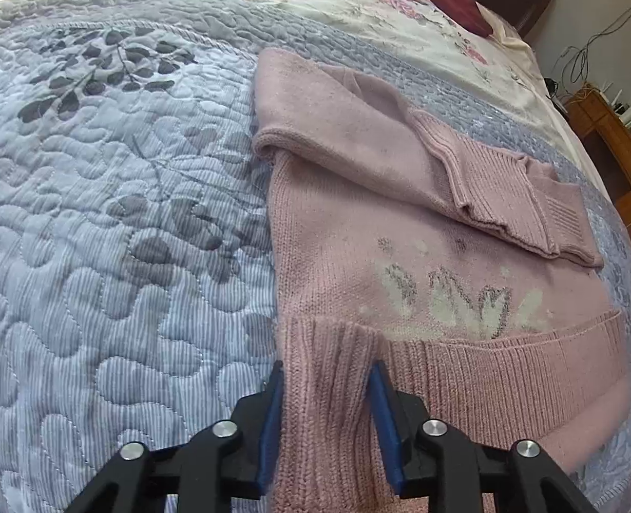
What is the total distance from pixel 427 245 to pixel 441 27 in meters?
0.81

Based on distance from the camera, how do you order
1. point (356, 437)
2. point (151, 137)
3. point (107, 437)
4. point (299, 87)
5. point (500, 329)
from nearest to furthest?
point (107, 437)
point (356, 437)
point (151, 137)
point (500, 329)
point (299, 87)

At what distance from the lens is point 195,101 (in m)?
0.21

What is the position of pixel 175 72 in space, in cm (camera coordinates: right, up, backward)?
(-12.1, 16.1, -22.0)

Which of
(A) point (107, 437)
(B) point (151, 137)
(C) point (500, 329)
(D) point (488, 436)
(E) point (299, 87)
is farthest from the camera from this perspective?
(E) point (299, 87)

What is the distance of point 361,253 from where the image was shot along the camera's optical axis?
7.22 inches

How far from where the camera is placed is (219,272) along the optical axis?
15.3 centimetres

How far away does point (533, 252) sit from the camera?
0.28m

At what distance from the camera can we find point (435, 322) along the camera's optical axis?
0.577ft

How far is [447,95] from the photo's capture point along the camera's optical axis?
44.0cm

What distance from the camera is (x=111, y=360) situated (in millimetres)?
107

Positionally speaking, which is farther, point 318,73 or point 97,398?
point 318,73

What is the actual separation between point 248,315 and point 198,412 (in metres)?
0.05

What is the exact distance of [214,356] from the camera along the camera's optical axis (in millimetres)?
130

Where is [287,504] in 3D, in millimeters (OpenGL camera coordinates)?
(-12, -92, -91)

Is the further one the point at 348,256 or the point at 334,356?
the point at 348,256

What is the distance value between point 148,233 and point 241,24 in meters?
0.30

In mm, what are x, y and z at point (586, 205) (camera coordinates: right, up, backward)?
(523, 118, -439)

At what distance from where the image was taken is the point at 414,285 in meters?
0.19

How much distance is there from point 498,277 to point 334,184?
0.525ft

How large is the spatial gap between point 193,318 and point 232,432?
2.95 inches

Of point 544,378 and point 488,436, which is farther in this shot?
point 544,378

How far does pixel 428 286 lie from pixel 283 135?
13.3 centimetres
